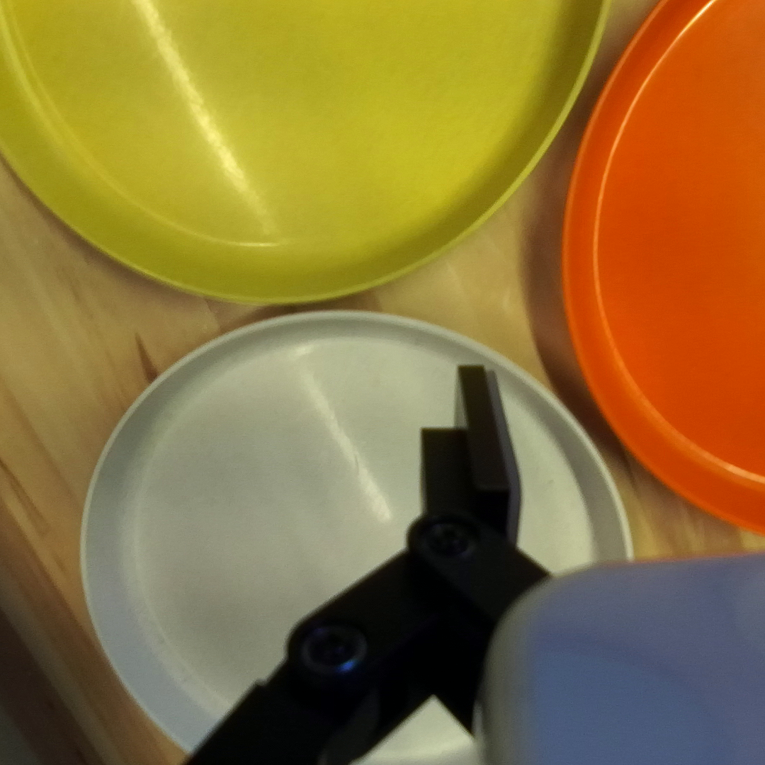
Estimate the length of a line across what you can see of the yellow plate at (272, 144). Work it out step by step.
Actual size ~ 20.9 cm
Edges: (2, 151), (542, 151)
Size in the image = 542 - 2 = 540 px
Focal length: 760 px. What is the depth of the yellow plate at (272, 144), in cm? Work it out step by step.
Distance = focal length * actual size / size in the image = 760 * 20.9 / 540 = 29.4 cm
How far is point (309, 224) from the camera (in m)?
0.32
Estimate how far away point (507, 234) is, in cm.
31.3
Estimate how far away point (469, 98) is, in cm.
29.5
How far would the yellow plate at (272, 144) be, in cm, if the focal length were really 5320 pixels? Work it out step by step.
Distance = focal length * actual size / size in the image = 5320 * 20.9 / 540 = 205.9 cm
